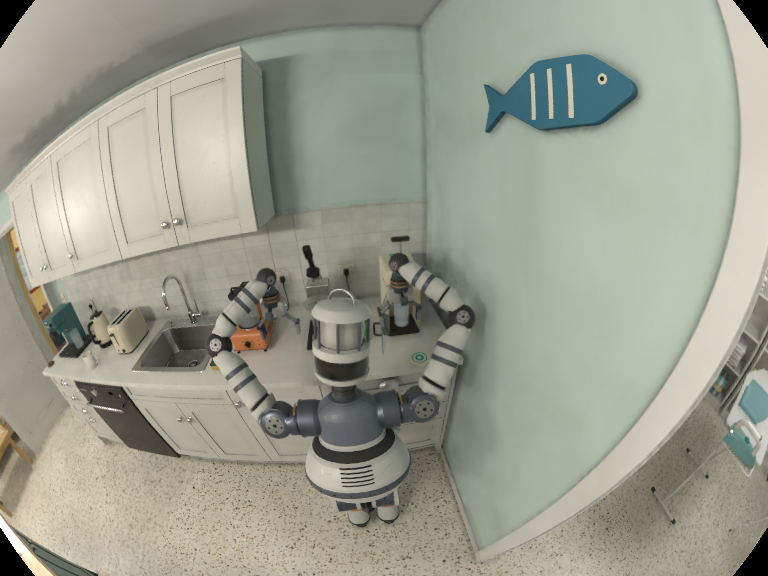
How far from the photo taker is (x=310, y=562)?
892 millimetres

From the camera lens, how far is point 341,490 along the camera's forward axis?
59.9cm

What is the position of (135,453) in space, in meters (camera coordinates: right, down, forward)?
(-2.037, 1.357, 1.262)

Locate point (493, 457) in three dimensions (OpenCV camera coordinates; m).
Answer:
(0.420, 0.651, 0.849)

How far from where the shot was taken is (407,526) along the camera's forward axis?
1.112 m

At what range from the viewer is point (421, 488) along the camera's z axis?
133.2cm

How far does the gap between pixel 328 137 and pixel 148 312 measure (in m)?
1.639

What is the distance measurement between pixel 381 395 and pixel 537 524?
654 mm

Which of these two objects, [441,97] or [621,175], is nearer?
[621,175]

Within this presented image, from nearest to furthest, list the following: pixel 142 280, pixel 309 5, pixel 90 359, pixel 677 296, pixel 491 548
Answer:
1. pixel 677 296
2. pixel 309 5
3. pixel 491 548
4. pixel 90 359
5. pixel 142 280

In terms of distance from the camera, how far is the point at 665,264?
24.9 centimetres

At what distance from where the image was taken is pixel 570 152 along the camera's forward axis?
408 millimetres

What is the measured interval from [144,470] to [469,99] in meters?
2.976

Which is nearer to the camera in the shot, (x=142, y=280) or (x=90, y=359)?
(x=90, y=359)

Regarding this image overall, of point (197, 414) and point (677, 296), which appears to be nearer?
point (677, 296)

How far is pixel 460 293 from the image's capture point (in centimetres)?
110.6

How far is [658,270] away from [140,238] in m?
1.687

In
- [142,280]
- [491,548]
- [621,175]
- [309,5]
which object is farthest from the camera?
[142,280]

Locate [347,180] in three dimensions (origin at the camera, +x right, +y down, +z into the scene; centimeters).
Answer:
(-18.3, -53.8, 128.4)

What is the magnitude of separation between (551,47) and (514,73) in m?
0.156

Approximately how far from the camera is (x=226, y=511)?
1.091 m

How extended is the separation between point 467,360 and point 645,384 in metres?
0.821

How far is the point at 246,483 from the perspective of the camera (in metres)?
1.305
